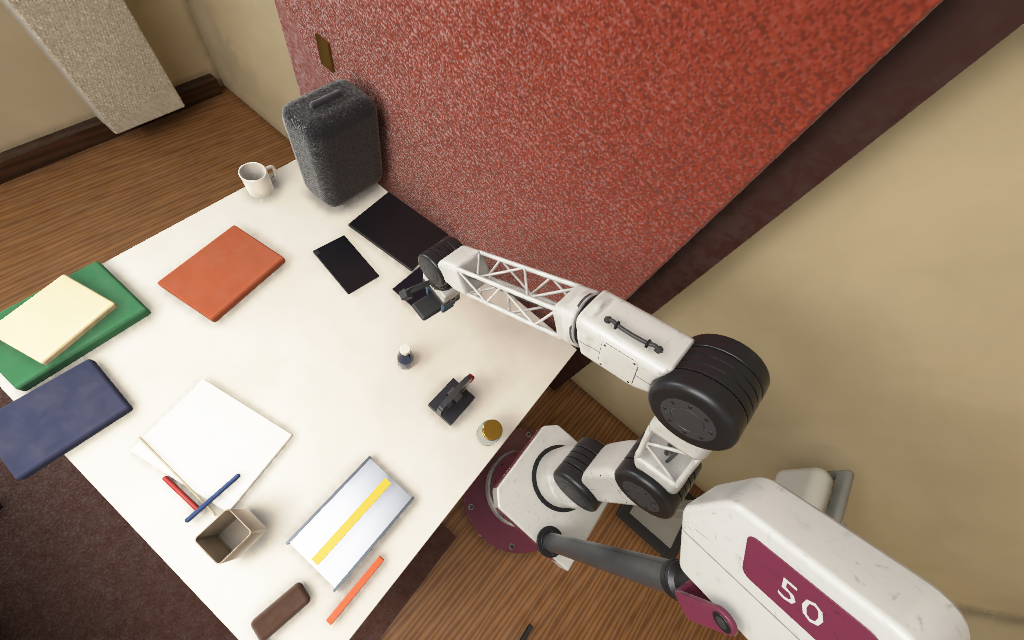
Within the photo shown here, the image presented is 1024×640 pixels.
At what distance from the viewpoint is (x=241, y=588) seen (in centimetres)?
100.9

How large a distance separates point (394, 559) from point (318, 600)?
0.20 metres

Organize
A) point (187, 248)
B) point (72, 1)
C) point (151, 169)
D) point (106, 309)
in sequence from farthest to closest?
point (151, 169), point (72, 1), point (187, 248), point (106, 309)

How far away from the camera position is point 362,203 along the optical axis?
1.57 meters

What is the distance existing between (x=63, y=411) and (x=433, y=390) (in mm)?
978

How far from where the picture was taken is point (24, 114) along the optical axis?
194.6 centimetres

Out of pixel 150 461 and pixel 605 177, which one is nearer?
pixel 605 177

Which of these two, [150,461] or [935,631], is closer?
[935,631]

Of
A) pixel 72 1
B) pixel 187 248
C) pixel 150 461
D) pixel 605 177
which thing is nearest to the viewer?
pixel 605 177

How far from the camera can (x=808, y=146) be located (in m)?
0.74

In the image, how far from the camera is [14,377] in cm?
105.5

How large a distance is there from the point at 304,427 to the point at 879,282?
158.2 centimetres

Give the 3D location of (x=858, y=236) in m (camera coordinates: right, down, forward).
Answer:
(0.792, -0.191, 0.897)

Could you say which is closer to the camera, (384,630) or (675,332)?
(675,332)

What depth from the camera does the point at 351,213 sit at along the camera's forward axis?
1536 millimetres

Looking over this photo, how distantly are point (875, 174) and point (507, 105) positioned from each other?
2.732ft

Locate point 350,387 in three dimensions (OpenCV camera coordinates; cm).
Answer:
(-52.2, 21.8, 127.0)

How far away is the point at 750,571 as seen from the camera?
1.447 ft

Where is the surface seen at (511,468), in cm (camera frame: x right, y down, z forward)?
(-0.2, 50.1, 132.5)

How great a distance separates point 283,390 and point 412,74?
3.409 feet

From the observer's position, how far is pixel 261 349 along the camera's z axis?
4.123ft

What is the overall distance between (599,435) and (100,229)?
2.83 metres

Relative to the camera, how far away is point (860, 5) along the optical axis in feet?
1.78
